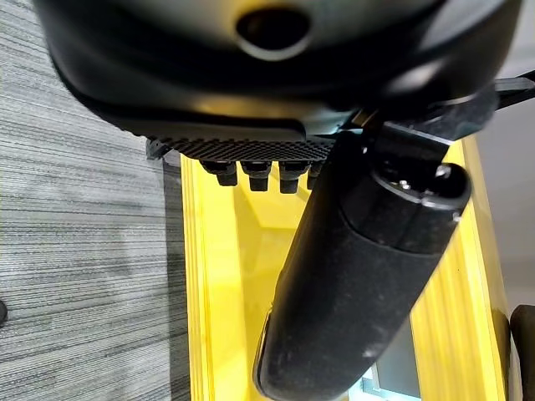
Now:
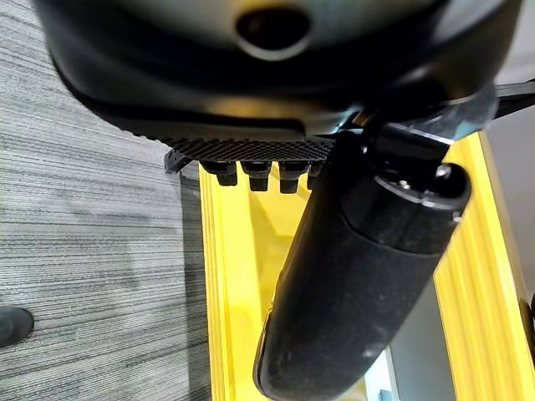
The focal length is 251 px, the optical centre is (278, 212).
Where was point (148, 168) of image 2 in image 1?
[128, 153]
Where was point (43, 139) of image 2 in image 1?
[15, 120]
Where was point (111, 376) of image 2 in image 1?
[89, 366]
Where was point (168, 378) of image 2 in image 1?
[148, 368]
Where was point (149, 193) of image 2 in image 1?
[129, 180]
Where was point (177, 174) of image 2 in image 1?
[160, 160]
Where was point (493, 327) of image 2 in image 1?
[461, 328]
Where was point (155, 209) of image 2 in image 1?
[135, 197]
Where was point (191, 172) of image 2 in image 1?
[174, 159]
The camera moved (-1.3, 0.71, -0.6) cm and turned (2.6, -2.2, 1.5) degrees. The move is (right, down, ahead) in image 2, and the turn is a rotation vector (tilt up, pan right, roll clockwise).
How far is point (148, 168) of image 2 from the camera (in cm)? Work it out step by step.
Match in image 1: (128, 153)
Lens distortion: small
With the camera's turn undone = (128, 153) rotated by (-2.6, 2.2, -1.5) degrees = (141, 170)
Shift in x = 141 - 148 = -7 px, too small to triangulate
Depth by eye ≈ 59.3 cm
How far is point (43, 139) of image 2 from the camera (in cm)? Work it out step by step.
Match in image 1: (15, 120)
Lens distortion: small
With the camera's turn undone = (15, 120) rotated by (-2.6, 2.2, -1.5) degrees = (36, 142)
Shift in x = 36 - 43 = -7 px, too small to triangulate
Depth by eye ≈ 47.4 cm
